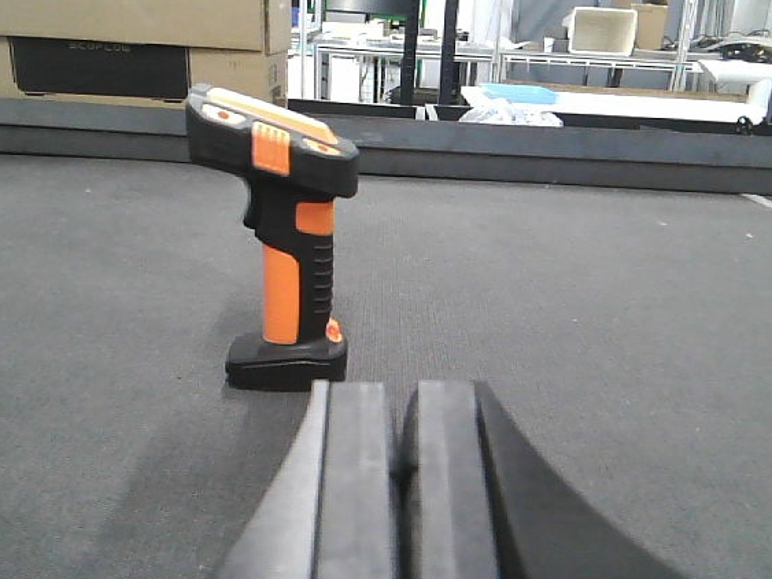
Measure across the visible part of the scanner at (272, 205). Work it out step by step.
Physical size ~ 17.6 cm
Edges: (272, 104), (272, 386)
Size in pixels = 386 - 104 = 282 px
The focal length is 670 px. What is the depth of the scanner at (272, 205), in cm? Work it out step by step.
Depth = focal length * physical size / size in pixels = 670 * 17.6 / 282 = 41.8 cm
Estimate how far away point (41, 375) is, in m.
0.438
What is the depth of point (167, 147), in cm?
98.9
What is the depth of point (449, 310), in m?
0.566
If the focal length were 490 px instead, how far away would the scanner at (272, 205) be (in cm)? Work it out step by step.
Depth = focal length * physical size / size in pixels = 490 * 17.6 / 282 = 30.6 cm
